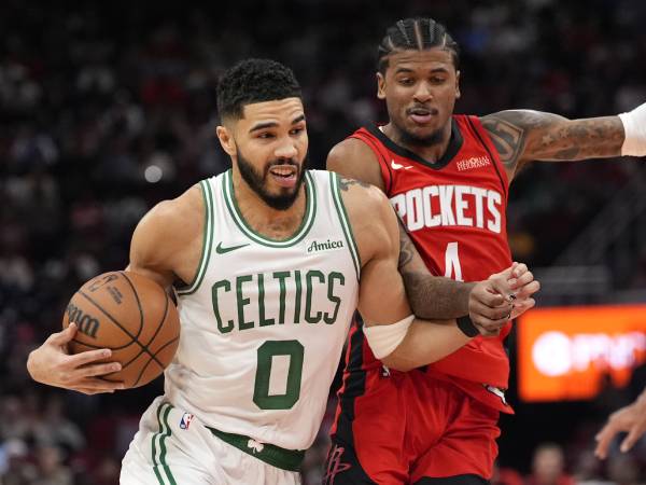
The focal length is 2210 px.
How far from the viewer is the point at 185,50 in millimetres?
33281

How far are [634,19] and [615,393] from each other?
15.5m

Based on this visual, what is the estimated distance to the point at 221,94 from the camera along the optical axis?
8242 millimetres

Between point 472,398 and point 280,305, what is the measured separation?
1.22m

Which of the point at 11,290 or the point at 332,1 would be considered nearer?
the point at 11,290

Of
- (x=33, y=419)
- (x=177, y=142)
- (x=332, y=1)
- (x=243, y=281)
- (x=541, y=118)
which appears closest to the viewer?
(x=243, y=281)

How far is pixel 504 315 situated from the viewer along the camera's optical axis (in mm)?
7797

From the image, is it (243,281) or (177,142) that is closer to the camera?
(243,281)

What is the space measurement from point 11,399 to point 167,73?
1093cm

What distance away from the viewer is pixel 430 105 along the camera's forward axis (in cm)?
890

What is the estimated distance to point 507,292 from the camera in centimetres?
761

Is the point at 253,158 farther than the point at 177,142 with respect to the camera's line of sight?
No

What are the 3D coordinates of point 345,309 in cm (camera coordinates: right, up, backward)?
(8, -25, -830)

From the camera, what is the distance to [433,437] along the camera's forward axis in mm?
8695

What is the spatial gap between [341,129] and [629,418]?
19.8 meters

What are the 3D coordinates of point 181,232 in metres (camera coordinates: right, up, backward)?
(-0.51, 0.04, -7.93)

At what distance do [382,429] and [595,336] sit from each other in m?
14.0

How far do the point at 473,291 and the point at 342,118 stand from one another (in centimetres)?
2204

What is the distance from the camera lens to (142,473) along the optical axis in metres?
8.00

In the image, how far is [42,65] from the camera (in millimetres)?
31344

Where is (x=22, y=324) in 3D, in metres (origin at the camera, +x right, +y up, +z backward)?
(-3.09, -0.85, -22.72)

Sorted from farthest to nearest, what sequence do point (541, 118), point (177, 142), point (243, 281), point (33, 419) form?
point (177, 142) > point (33, 419) > point (541, 118) > point (243, 281)

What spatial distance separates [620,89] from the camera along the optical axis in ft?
101
